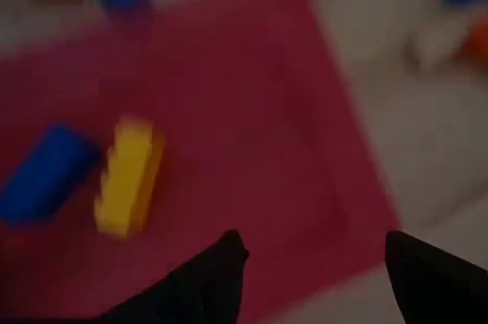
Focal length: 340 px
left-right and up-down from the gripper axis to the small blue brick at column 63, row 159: Left 145 mm; up 0 mm.
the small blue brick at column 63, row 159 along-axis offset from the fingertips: 99 mm.
